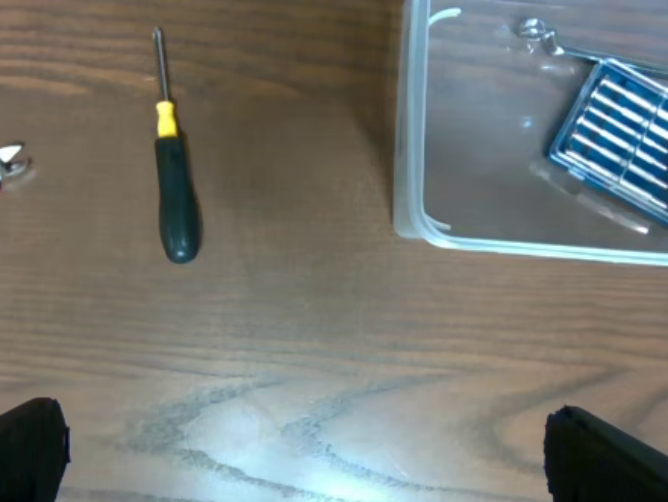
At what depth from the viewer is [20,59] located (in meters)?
0.30

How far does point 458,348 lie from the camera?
32.1cm

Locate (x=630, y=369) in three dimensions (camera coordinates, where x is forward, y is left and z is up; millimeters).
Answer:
(330, -194, -78)

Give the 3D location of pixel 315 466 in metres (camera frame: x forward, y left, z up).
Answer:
(0.309, 0.012, -0.136)

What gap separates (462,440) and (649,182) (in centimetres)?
21.0

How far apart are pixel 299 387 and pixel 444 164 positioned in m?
0.17

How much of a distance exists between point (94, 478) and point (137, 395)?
0.06 metres

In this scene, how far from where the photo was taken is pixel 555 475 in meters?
0.09

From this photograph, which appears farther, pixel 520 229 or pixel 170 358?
pixel 520 229

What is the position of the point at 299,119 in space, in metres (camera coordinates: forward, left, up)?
(0.318, 0.023, 0.085)

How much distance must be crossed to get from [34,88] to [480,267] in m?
0.31

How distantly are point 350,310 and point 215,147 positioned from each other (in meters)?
0.14

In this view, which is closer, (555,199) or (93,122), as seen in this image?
(93,122)

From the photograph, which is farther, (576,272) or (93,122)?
(576,272)

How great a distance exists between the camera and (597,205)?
334 mm

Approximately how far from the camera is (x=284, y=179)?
1.035ft

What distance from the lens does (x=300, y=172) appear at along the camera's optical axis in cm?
31.7

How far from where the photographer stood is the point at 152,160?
1.012 ft

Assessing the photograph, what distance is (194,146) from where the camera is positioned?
1.022 ft

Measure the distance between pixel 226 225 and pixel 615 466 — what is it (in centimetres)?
26.5

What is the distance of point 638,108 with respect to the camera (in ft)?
1.11
